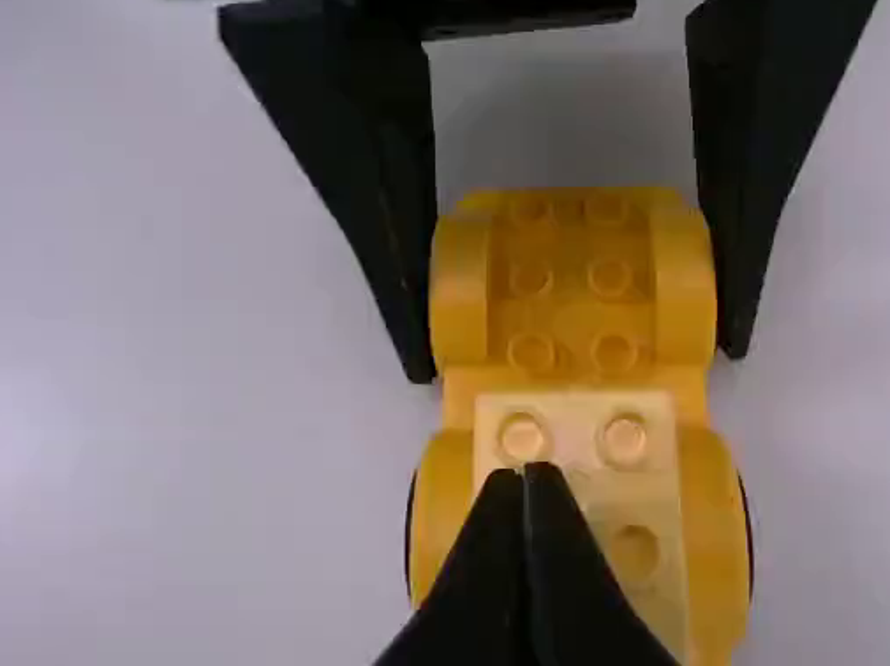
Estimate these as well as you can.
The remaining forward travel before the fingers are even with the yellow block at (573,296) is 52 mm.
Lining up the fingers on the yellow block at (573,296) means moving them 9 mm right and 3 mm up.
